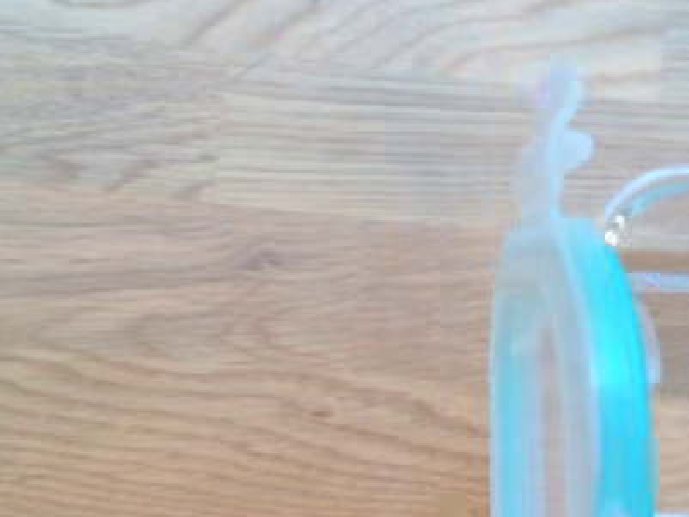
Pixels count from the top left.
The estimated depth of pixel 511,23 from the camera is thirty-six centimetres.
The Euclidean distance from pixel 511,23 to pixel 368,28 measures five centimetres.
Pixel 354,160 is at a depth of thirty-four centimetres.
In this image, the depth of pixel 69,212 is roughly thirty-three centimetres.
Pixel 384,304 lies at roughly thirty-four centimetres from the camera.
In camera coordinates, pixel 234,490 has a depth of thirty-two centimetres.
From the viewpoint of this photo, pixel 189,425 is thirty-three centimetres away.
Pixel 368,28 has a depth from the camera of thirty-five centimetres.
